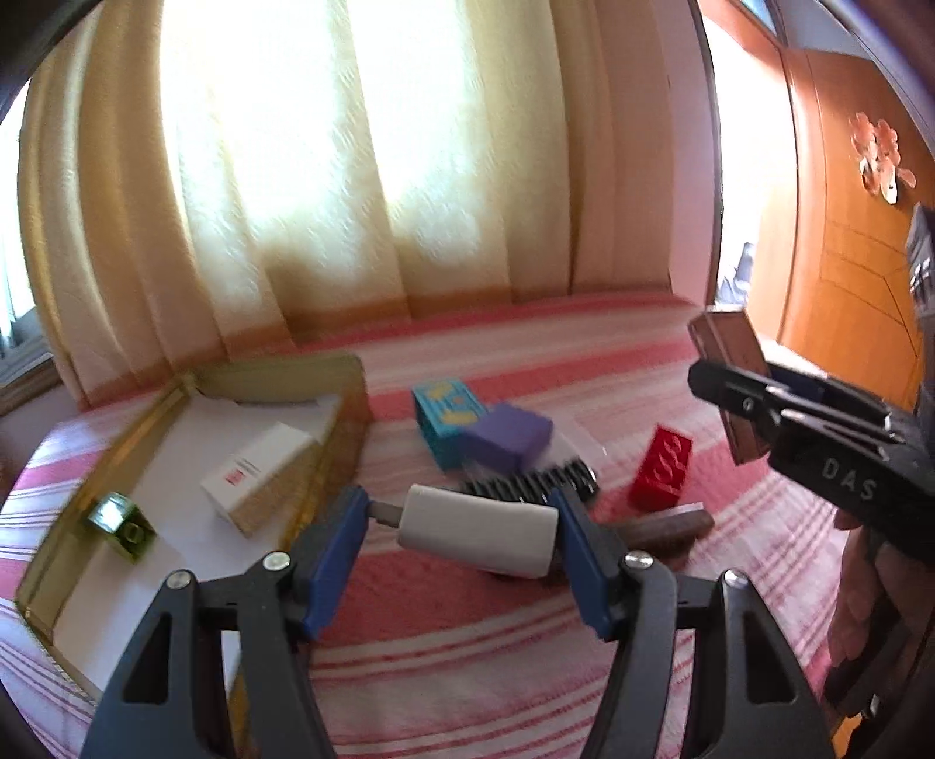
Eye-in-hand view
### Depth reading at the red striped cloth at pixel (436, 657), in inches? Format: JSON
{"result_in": 5.0}

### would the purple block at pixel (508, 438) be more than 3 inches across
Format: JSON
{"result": false}

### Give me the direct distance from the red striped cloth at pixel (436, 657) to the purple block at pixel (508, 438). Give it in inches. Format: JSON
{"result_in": 4.6}

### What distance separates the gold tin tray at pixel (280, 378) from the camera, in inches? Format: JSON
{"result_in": 11.3}

